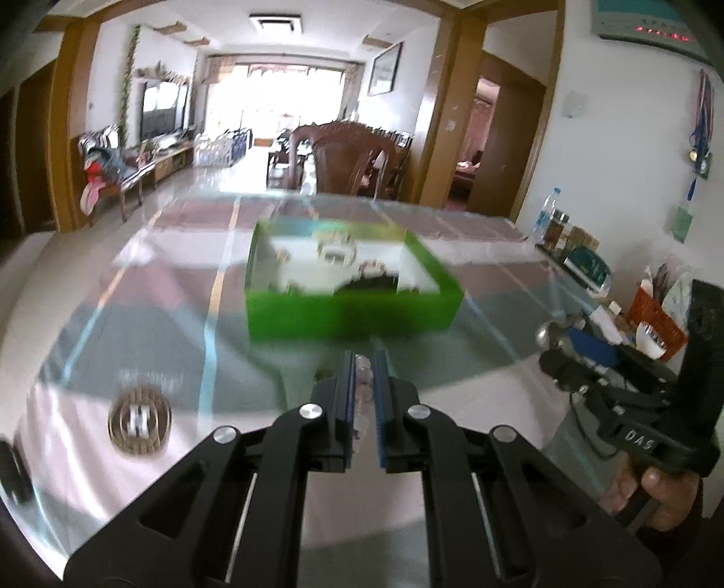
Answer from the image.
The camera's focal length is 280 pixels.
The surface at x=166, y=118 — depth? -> 313.0 centimeters
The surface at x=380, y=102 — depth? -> 362.4 centimeters
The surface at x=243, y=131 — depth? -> 426.9 centimeters
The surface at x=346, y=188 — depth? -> 110.6 centimeters
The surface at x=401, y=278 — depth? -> 48.4 centimeters
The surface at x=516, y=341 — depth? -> 40.4 centimeters
